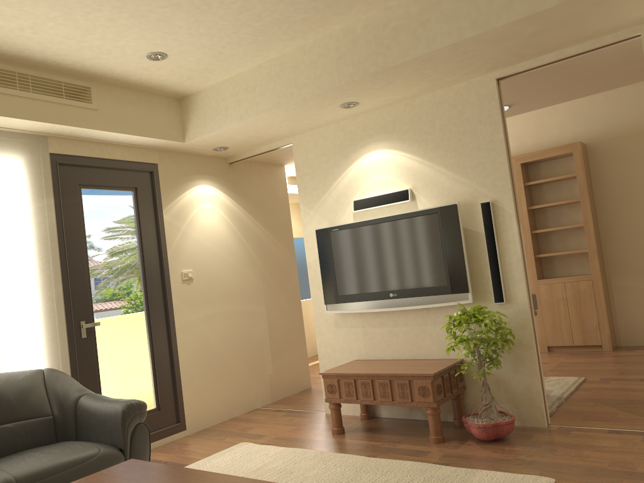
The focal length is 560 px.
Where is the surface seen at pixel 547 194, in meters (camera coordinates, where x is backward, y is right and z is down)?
(-7.02, 2.84, -0.60)

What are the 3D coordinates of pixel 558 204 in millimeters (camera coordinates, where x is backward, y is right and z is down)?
(-6718, 2845, -443)

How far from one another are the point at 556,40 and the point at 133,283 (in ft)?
12.3

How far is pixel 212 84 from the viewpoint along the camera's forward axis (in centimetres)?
477

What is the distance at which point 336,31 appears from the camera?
400 centimetres

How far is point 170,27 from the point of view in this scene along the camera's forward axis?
12.0ft

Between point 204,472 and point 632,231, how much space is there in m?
5.87

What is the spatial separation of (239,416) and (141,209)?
7.26 feet

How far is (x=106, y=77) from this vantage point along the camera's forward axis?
4.33 m

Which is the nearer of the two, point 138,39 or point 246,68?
point 138,39

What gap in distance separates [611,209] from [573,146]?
0.87 metres

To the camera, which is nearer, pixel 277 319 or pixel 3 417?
pixel 3 417

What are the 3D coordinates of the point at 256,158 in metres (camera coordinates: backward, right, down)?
(-6.02, -0.71, -0.89)

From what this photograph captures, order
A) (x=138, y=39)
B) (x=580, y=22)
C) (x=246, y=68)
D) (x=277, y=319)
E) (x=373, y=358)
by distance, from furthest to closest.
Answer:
(x=277, y=319) > (x=373, y=358) > (x=246, y=68) > (x=138, y=39) > (x=580, y=22)

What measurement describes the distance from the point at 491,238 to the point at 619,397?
1.75 m

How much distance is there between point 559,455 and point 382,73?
2.71 metres

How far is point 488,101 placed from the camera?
4.14 meters

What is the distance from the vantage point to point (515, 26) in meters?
3.33

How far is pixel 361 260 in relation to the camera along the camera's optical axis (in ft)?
15.5

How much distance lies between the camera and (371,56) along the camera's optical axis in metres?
3.83

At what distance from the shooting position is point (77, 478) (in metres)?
3.07

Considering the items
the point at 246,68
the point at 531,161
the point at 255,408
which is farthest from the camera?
the point at 531,161

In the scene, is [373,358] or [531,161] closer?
[373,358]
